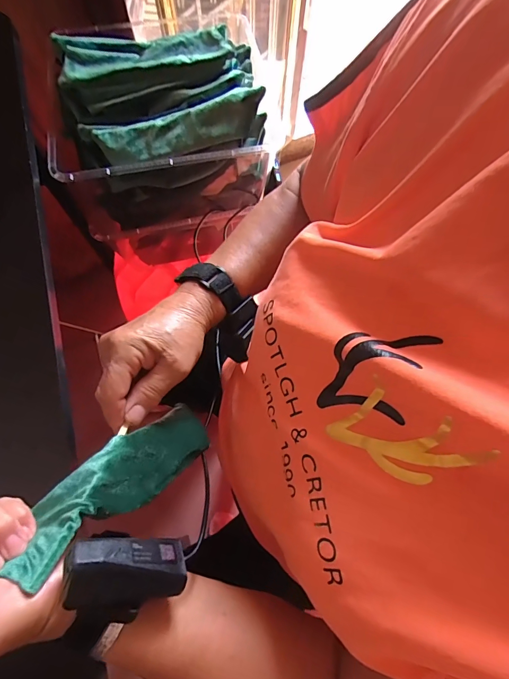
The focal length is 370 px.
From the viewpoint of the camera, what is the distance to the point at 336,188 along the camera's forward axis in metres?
0.268

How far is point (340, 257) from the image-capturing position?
21.6cm

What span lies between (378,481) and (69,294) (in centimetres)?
102.1

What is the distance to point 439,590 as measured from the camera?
15.3 cm

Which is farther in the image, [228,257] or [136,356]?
[228,257]

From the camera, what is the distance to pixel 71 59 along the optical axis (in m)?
0.485

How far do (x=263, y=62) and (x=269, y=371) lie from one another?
999mm

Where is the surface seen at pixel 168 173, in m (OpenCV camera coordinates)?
(-0.110, -0.210, 0.489)

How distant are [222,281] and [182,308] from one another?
1.84 inches

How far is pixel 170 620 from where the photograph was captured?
0.751 feet

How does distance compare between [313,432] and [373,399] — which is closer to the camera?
[373,399]

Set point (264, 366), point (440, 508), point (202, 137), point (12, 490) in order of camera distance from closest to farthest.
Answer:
1. point (440, 508)
2. point (264, 366)
3. point (202, 137)
4. point (12, 490)

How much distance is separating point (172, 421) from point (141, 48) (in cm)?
50.1

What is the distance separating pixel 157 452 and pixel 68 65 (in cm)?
49.3

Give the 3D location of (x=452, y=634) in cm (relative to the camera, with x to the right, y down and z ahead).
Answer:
(8.0, 11.9, 14.5)

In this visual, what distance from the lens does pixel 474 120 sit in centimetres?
16.2

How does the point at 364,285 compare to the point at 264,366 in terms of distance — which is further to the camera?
the point at 264,366

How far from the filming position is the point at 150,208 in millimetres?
570

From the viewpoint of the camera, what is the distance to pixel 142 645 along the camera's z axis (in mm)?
217

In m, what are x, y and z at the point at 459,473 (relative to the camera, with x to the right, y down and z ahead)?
(0.087, 0.057, 0.156)

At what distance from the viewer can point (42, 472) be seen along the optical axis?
59.6 centimetres

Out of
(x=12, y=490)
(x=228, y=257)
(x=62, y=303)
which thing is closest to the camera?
(x=228, y=257)

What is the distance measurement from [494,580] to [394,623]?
0.050 metres
